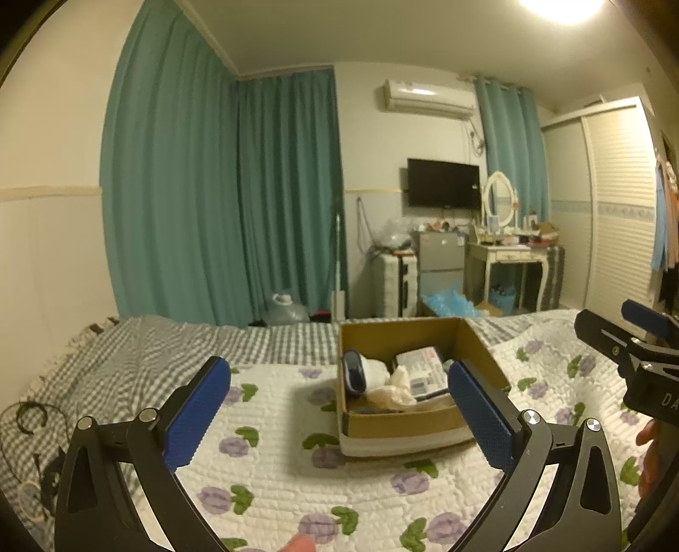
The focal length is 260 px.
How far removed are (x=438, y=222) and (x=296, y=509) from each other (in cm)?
221.8

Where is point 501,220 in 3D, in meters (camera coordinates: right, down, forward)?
(1.578, -0.630, 2.103)

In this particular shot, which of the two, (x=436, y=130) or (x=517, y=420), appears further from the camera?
(x=436, y=130)

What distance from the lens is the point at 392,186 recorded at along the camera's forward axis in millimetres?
2112

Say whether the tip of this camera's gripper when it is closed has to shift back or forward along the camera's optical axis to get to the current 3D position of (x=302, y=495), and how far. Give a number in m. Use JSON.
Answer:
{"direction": "forward", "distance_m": 0.108}

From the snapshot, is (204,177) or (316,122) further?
(316,122)

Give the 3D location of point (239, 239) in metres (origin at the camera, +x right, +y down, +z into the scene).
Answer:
(-0.831, -0.391, 2.093)

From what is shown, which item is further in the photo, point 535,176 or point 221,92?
point 535,176

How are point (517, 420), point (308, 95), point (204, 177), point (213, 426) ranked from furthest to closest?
point (308, 95) > point (204, 177) > point (213, 426) > point (517, 420)

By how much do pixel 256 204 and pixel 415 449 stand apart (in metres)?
2.243

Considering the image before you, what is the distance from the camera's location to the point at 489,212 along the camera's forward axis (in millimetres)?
2081

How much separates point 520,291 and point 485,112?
6.099 ft

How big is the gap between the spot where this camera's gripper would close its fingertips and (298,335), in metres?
0.497

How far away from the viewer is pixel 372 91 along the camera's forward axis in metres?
1.902

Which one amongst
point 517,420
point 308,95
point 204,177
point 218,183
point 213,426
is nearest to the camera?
point 517,420

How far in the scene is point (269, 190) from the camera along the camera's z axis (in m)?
2.140

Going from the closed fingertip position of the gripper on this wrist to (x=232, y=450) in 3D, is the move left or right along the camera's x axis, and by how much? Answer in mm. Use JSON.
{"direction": "left", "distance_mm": 150}

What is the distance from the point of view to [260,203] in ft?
7.089

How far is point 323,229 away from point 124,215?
167.0cm

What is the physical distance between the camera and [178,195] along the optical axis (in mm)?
1177

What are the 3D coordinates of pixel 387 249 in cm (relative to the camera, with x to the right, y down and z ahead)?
(38.8, -27.8, 197.2)

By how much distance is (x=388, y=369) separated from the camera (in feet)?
1.437

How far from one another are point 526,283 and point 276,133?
2.818 m

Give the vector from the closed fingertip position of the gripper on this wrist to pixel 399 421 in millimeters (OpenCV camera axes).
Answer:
(67, 109, 117)

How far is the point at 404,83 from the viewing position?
5.633 feet

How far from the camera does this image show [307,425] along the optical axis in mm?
351

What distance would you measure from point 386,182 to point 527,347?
1.952m
